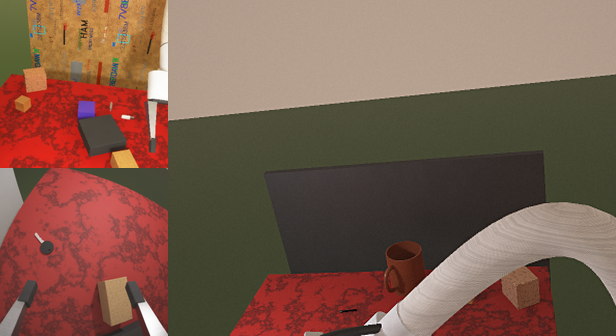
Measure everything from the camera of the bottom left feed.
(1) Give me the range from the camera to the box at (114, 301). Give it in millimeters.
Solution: 176 mm.
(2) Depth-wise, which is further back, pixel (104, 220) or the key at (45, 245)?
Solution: Pixel (104, 220).
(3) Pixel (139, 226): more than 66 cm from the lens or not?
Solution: No.
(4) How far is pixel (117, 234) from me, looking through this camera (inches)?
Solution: 10.4 in.
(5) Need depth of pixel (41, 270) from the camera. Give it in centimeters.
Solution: 20.7 cm.
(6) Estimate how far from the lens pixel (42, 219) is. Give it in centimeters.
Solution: 23.9 cm.
